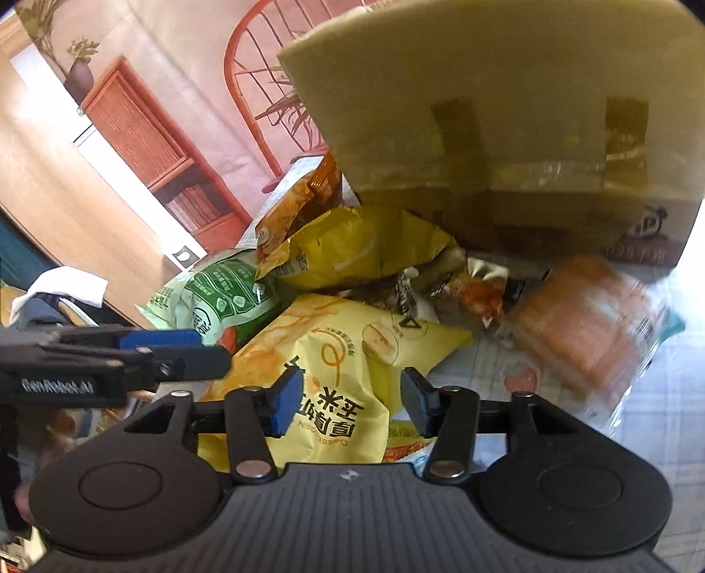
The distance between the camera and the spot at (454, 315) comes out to twenty-five centimetres.
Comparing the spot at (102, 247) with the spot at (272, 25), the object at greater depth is the spot at (102, 247).
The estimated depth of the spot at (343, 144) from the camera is twenty-four centimetres.
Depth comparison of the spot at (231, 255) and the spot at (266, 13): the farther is the spot at (266, 13).
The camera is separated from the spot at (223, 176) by sixty-four centimetres.
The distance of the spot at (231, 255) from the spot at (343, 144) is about fifteen centimetres.
